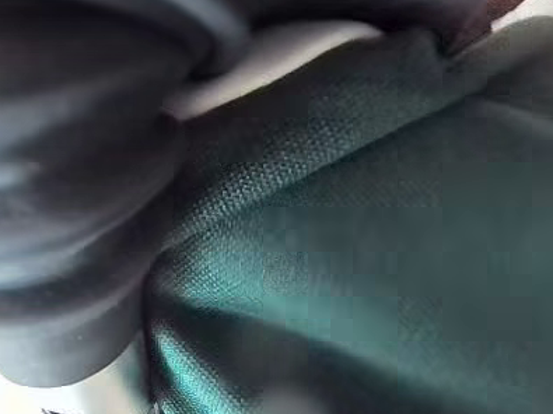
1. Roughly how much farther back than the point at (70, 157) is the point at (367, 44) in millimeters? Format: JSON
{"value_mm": 23}
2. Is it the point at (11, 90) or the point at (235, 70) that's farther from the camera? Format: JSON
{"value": "point at (235, 70)"}
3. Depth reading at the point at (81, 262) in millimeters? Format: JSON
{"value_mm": 70}
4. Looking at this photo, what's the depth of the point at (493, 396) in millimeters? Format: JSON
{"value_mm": 87}
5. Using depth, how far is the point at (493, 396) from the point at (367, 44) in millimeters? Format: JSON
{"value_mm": 71}
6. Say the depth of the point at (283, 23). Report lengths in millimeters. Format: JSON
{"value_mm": 76}
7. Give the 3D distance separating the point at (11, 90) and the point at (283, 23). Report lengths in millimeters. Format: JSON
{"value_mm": 46}
